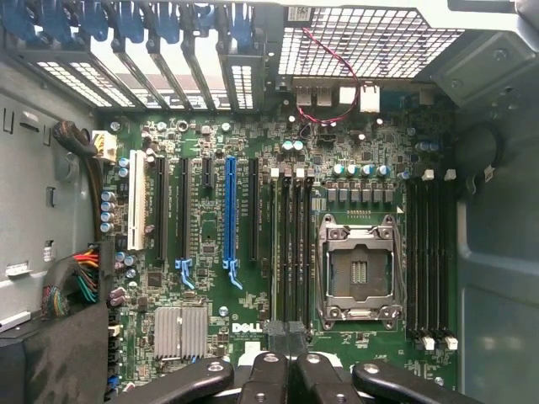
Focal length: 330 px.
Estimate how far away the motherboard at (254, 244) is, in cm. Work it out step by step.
True size ~ 31.0 cm
Edges: (116, 247), (454, 240)
Apparent size = sqrt((454 - 116)**2 + (247 - 240)**2) = 338 px
Depth = focal length * true size / apparent size = 330 * 31.0 / 338 = 30.3 cm
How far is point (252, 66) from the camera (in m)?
0.209
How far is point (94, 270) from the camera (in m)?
0.274
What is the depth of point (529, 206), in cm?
22.9
